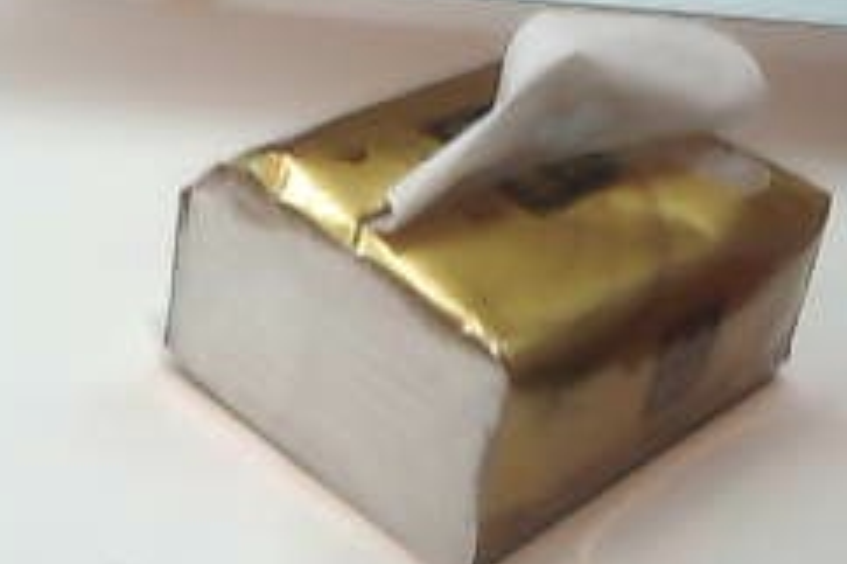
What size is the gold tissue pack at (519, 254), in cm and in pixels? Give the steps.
Physical span ≈ 13.3 cm
Edges: (258, 429), (695, 137)
Span in the image = √((695 - 258)² + (429 - 137)²) = 526 px
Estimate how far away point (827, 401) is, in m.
0.417
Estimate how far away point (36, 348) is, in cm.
40.0
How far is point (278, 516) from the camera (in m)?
0.354
